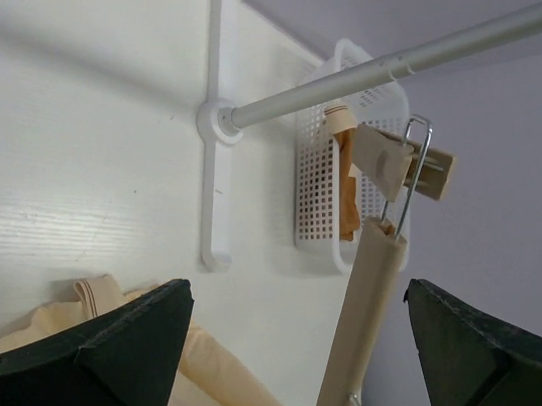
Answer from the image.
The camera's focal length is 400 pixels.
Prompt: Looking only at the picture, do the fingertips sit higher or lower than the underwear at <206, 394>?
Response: The fingertips are higher in the picture.

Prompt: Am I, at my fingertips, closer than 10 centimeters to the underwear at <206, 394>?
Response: No.

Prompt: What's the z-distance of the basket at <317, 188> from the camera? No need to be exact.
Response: 58 centimeters.

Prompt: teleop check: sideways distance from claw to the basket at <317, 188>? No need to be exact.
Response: Right by 1 centimeter.

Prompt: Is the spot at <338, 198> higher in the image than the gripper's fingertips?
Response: Yes.

